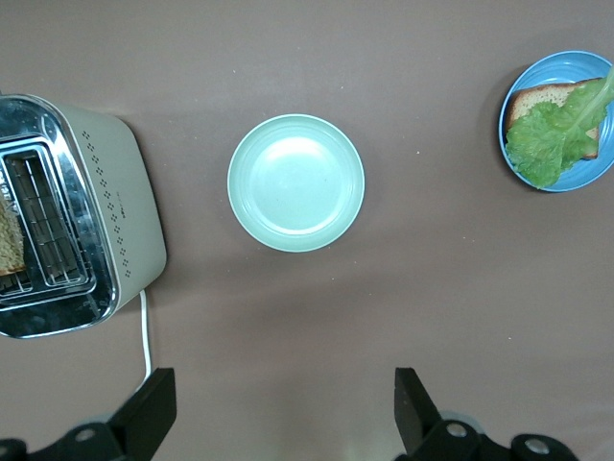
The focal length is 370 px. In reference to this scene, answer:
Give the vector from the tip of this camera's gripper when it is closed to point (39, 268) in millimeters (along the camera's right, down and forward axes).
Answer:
(-275, -27, 225)

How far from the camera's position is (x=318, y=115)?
0.542 m

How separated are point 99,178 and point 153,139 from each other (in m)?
0.159

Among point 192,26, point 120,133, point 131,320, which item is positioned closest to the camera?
point 120,133

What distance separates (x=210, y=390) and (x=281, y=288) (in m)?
0.215

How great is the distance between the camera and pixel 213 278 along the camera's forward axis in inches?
22.94

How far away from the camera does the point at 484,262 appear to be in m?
0.596

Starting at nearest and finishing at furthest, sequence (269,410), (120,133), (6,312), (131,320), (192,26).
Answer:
(6,312) → (120,133) → (192,26) → (131,320) → (269,410)

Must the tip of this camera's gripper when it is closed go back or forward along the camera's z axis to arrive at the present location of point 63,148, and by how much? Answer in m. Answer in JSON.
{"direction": "forward", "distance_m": 0.201}

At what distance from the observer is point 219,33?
51.5 cm

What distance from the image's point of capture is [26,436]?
62.1cm

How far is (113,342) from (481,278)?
60.4 cm

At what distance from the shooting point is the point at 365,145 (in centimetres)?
55.3

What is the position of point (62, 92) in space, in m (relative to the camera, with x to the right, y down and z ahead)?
(-0.350, -0.201, 0.522)

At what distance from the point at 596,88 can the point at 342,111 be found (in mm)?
344

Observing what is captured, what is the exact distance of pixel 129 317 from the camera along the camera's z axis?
1.932ft

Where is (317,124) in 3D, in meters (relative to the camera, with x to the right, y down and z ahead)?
(0.010, -0.156, 0.527)

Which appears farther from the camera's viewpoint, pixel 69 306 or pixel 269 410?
pixel 269 410

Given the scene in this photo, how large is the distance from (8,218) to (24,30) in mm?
302

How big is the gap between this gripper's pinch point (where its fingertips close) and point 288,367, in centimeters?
48.0

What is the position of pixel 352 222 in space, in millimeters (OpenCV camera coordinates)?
(65, -19, 574)

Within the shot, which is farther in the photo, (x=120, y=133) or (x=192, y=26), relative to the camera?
(x=192, y=26)

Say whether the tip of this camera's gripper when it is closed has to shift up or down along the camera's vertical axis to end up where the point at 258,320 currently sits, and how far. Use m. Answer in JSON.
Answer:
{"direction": "down", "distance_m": 0.076}

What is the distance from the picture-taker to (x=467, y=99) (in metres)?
0.547

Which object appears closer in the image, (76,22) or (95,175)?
(95,175)

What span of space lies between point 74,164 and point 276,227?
0.905 feet

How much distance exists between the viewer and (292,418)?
63.6cm
